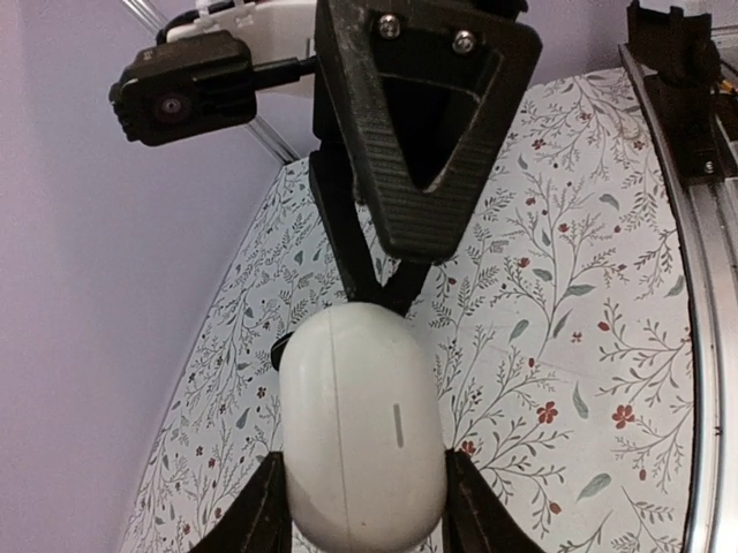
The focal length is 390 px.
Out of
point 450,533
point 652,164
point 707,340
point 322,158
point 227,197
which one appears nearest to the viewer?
point 450,533

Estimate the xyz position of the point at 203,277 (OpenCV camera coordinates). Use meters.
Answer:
(-0.308, 0.011, 0.706)

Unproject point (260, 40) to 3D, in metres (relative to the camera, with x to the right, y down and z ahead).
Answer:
(-0.041, -0.089, 0.130)

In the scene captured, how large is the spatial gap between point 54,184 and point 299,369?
2.140 feet

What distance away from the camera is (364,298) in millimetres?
129

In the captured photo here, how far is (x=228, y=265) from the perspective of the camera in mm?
754

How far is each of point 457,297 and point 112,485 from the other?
24.72 inches

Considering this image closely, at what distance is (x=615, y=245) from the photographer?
31.9 cm

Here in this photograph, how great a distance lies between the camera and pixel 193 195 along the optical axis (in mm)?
702

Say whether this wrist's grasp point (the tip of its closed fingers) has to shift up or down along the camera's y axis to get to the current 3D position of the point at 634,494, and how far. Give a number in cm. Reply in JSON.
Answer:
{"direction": "down", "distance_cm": 10.8}

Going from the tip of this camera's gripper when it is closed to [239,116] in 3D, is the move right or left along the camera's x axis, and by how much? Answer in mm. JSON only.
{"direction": "left", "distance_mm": 50}

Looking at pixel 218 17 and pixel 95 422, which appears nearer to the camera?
pixel 218 17

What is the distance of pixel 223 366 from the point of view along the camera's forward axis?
22.10 inches

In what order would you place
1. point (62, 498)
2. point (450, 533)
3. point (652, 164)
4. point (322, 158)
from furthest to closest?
1. point (62, 498)
2. point (652, 164)
3. point (322, 158)
4. point (450, 533)

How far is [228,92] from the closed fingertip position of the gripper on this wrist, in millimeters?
132

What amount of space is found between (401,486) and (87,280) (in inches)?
25.45

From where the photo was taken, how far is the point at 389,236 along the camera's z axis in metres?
0.080

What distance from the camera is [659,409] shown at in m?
0.226

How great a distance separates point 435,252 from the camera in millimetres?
80

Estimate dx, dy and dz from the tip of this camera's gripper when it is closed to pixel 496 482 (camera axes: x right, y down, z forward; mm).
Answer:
(103, 116, 177)

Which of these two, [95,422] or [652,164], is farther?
[95,422]

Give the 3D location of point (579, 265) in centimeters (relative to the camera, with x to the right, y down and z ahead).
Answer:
(20.0, -0.5, 33.2)

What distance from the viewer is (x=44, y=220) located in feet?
1.562

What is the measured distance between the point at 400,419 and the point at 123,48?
833 millimetres

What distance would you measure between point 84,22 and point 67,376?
2.101ft

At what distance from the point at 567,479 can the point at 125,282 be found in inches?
26.36
